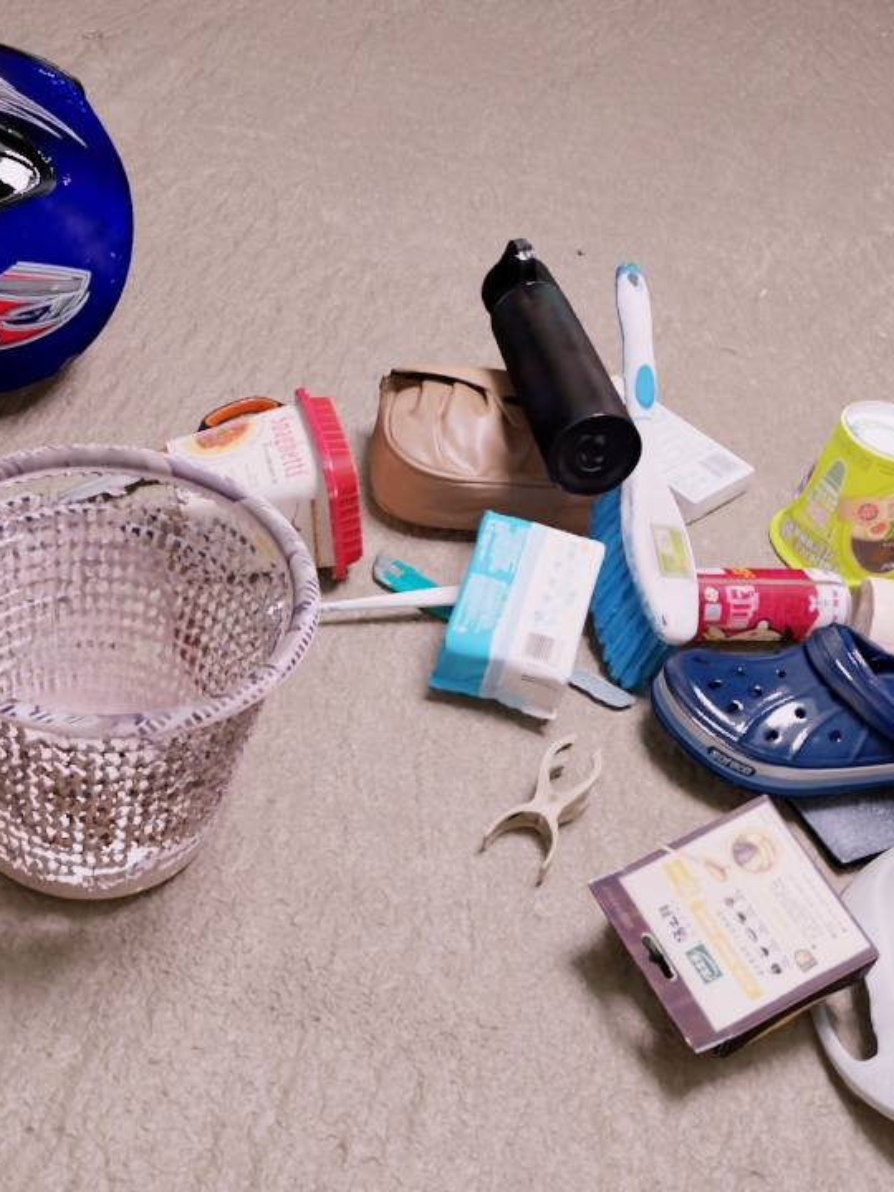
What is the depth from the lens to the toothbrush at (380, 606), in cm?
107.3
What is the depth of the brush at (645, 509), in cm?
110.4
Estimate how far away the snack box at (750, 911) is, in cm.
86.9
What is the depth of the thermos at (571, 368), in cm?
112.0
